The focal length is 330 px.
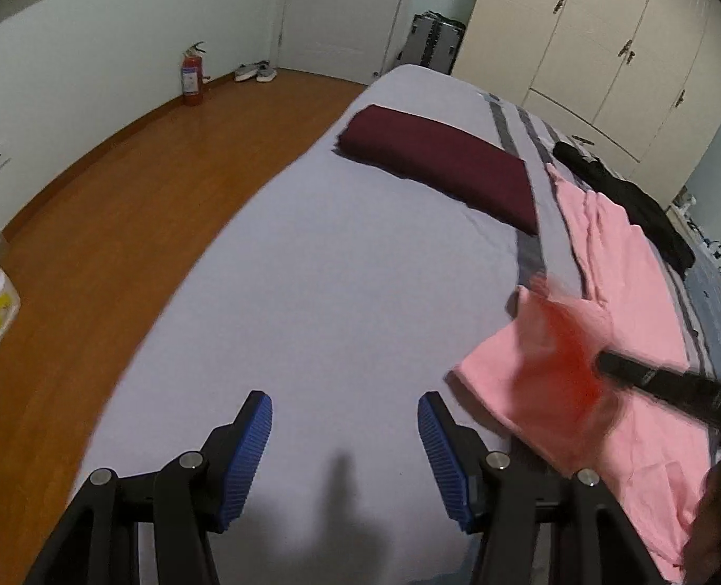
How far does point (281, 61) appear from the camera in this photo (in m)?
1.95

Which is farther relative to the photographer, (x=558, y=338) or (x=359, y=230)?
(x=359, y=230)

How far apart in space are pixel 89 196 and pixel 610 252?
1601 millimetres

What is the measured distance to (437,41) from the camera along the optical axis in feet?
4.19

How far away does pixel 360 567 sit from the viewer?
145 millimetres

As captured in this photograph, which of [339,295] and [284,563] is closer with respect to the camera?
[284,563]

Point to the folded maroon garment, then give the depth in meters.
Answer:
[439,167], 0.382 meters

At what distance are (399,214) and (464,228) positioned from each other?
7.9 cm

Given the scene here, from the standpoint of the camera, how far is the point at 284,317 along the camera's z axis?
0.24 metres

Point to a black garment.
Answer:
(634, 204)

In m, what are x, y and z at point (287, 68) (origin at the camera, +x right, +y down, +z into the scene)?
(-0.530, -1.723, 1.996)

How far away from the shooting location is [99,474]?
0.06 meters

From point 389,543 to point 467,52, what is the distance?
1819mm

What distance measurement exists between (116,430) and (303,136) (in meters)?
1.48

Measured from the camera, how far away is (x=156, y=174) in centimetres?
105.0

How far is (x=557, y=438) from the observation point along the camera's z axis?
21.0 cm

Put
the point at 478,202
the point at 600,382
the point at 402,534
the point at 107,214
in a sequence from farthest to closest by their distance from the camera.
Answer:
the point at 107,214
the point at 478,202
the point at 600,382
the point at 402,534

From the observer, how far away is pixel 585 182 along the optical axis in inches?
24.39

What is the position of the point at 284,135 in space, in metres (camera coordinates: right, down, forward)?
(-0.347, -0.741, 1.361)
